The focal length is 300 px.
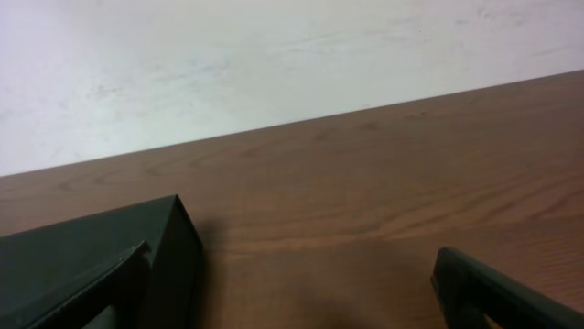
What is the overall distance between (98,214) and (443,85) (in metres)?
0.60

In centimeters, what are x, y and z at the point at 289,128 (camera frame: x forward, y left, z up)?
(60.0, 0.5, 7.2)

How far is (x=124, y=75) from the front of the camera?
57.3 cm

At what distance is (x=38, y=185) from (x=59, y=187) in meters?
0.08

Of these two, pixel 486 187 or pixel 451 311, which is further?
pixel 486 187

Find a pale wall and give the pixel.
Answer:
(275, 55)

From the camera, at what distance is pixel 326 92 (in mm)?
587

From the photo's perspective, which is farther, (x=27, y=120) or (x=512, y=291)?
(x=27, y=120)

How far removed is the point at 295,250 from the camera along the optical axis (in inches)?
12.90

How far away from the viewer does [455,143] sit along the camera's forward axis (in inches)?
17.33

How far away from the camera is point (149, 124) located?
628mm

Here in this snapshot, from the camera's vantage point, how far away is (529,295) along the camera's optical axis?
0.06 m

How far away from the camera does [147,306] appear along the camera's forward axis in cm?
21.7

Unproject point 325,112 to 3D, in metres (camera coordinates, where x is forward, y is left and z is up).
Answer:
(0.610, -0.068, 0.107)

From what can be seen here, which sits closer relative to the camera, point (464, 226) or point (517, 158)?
point (464, 226)

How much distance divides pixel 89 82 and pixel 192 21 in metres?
0.25

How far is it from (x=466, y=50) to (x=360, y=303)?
19.94 inches

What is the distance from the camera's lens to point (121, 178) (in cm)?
57.0
